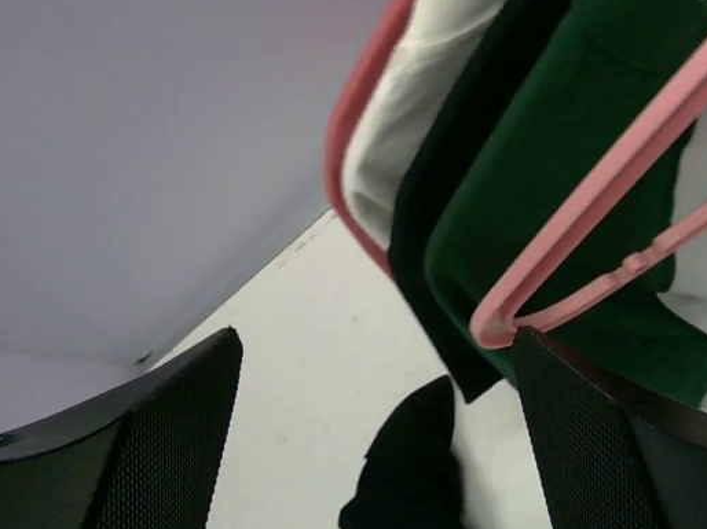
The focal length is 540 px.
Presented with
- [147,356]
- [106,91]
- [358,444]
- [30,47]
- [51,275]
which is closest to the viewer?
[30,47]

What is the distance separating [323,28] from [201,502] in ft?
1.699

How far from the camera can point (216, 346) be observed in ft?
0.453

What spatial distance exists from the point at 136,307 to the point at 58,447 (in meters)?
0.844

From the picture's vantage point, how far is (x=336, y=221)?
2.358ft

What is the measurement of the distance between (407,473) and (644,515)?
1.466 ft

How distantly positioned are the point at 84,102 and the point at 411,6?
462 mm

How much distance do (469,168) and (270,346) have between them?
58.7 cm

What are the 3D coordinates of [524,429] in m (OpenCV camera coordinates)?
(0.155, 0.149, 0.479)

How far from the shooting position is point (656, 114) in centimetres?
14.3

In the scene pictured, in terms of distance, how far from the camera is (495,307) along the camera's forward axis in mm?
201

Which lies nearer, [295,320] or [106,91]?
[106,91]

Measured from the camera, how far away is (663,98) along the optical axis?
14.2 cm

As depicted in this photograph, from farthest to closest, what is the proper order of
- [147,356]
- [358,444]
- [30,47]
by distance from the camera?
[147,356] → [358,444] → [30,47]

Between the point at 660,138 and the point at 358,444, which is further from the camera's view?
the point at 358,444

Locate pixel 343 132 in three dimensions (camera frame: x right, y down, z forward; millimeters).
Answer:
(-4, -58, 240)

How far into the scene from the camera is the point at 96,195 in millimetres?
660

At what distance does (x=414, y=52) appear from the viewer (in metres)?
0.199

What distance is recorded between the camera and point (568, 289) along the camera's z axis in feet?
0.796

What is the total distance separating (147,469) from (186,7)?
1.641ft

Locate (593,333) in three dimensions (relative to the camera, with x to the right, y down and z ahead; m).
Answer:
(0.128, 0.037, 0.281)

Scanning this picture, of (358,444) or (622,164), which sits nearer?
(622,164)

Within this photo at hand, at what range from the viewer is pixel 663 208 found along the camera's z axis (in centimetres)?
23.9
